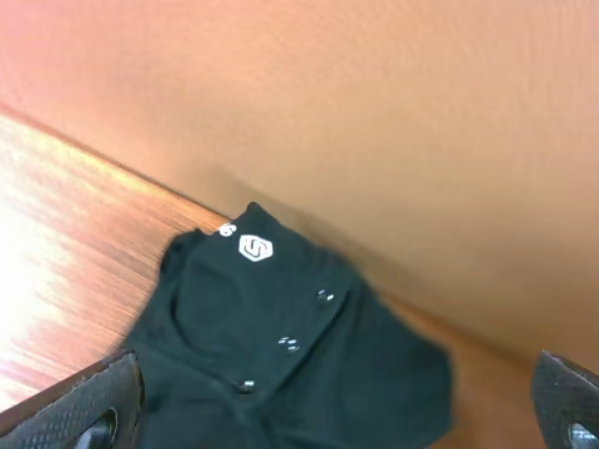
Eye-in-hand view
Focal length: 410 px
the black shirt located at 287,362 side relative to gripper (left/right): Left
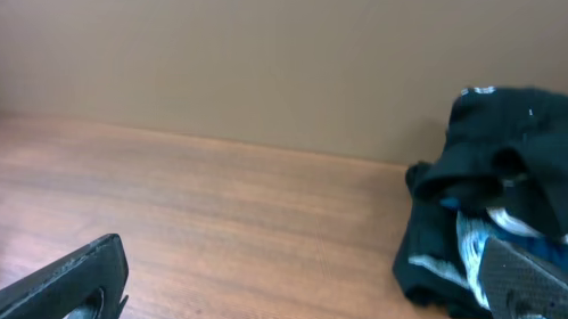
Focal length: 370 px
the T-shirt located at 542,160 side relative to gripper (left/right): Right
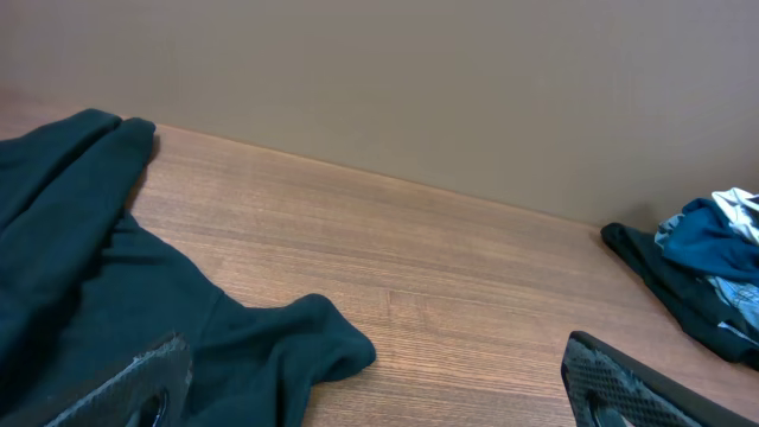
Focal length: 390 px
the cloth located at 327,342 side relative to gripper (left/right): Left
